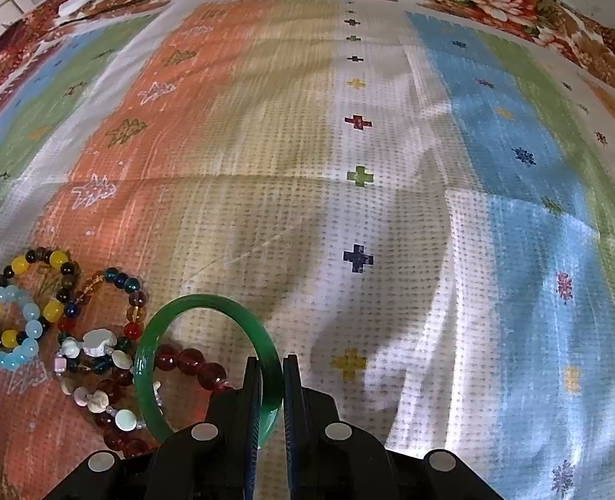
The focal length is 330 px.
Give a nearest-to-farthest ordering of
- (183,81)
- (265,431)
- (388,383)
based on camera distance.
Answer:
1. (265,431)
2. (388,383)
3. (183,81)

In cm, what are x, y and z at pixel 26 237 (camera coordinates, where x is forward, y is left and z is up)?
(18.6, 21.1, 1.7)

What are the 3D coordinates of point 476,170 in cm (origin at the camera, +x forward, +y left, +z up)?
(21.1, -12.1, 5.9)

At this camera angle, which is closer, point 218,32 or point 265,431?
point 265,431

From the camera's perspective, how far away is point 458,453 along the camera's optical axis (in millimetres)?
125

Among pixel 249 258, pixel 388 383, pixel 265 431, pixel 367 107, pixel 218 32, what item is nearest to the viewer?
pixel 265 431

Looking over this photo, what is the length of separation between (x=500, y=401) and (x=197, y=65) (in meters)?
0.376

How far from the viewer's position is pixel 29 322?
14.4 centimetres

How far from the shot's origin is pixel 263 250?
0.178 m

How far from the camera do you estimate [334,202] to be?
0.194m

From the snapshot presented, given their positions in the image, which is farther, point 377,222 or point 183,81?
point 183,81

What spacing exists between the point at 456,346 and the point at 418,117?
0.587ft

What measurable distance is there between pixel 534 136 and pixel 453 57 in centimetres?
14.4

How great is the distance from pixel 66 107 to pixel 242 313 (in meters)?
0.349

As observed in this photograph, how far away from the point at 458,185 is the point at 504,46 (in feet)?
1.267

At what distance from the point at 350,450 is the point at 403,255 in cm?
12.4

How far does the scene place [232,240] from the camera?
0.182 metres

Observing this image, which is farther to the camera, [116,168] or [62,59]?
[62,59]

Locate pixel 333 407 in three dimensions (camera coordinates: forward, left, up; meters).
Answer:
(0.089, -0.008, -0.045)

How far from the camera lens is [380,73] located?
0.278 metres

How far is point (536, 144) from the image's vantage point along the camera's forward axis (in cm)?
23.9

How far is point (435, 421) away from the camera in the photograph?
0.132 m

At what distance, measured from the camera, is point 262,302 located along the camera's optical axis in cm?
16.3
